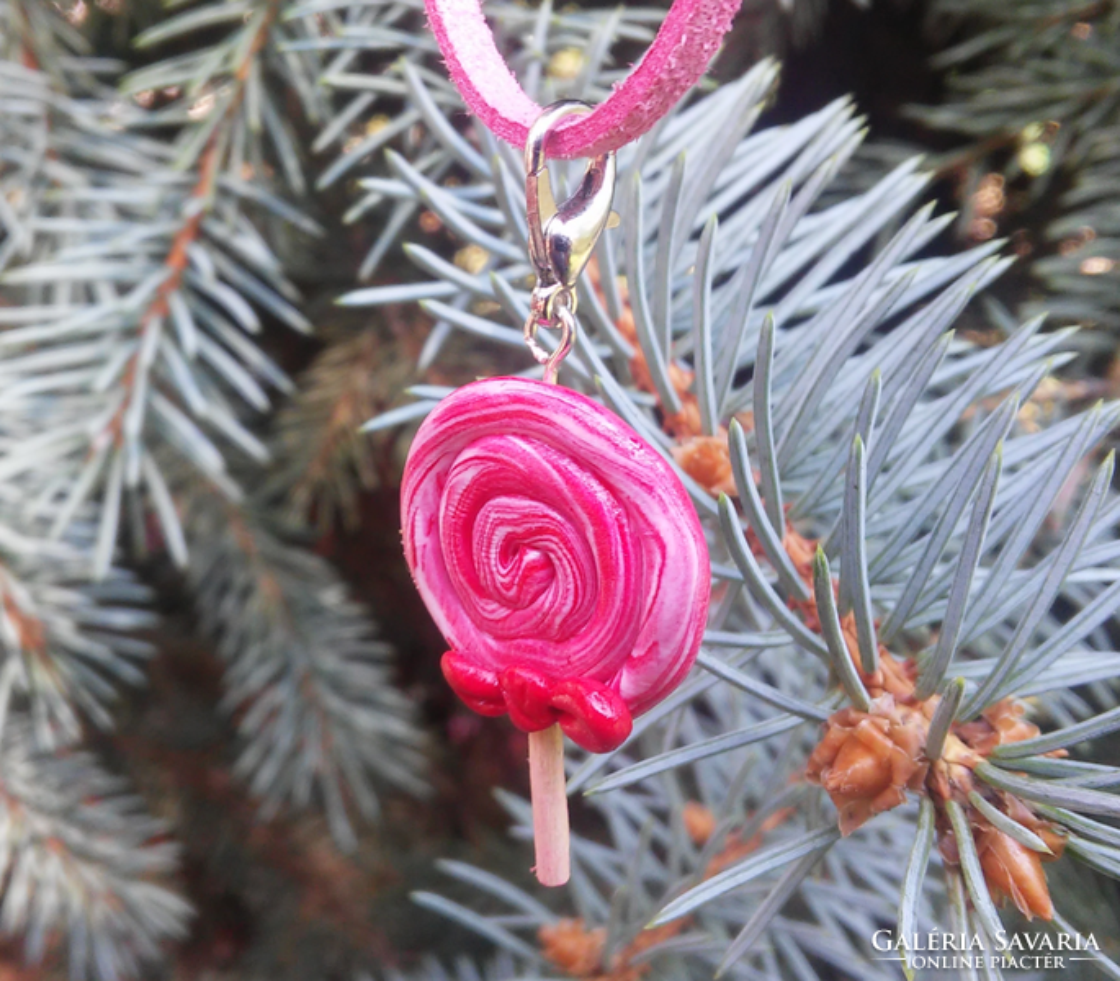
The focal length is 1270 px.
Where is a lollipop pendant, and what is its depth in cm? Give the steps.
Pixel: (551, 528)
Edge pixels: (545, 110), (564, 882)
Size in pixels = sqrt((564 - 545)^2 + (882 - 110)^2) = 772 px
Physical size: about 4.6 cm
Depth = focal length * physical size / size in pixels = 1270 * 4.6 / 772 = 7.6 cm
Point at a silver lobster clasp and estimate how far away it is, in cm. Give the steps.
Pixel: (564, 219)
Edge pixels: (553, 324), (568, 100)
Size in pixels = sqrt((568 - 553)^2 + (324 - 100)^2) = 225 px
Physical size: about 1.4 cm
Depth = focal length * physical size / size in pixels = 1270 * 1.4 / 225 = 7.9 cm
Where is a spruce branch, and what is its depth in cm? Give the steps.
Pixel: (300, 672)
Edge pixels: (211, 492), (371, 813)
Size in pixels = sqrt((371 - 211)^2 + (813 - 492)^2) = 359 px
Physical size: about 4.2 cm
Depth = focal length * physical size / size in pixels = 1270 * 4.2 / 359 = 14.9 cm
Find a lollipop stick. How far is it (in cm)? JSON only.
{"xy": [548, 805], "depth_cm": 7.7}
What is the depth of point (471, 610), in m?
0.08
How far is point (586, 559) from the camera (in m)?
0.07
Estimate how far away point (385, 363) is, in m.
0.14
